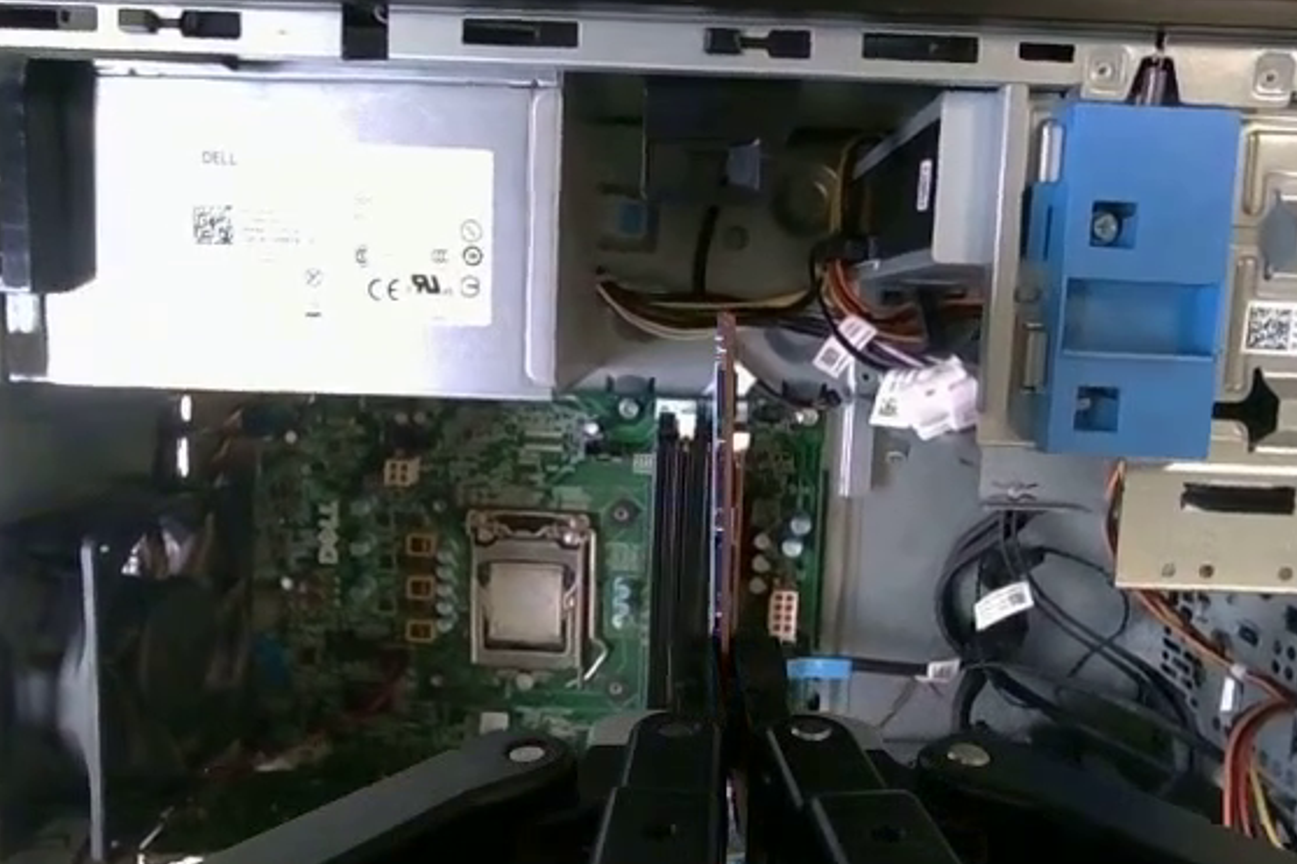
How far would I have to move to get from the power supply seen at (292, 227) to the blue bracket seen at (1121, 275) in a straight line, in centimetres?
19.9 cm

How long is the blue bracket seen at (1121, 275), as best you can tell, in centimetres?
8.1 cm

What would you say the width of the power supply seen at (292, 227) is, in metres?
0.075 m

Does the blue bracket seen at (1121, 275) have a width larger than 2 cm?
yes

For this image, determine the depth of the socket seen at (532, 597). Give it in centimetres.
37.9 cm

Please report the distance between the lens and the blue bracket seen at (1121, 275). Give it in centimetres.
21.3 cm

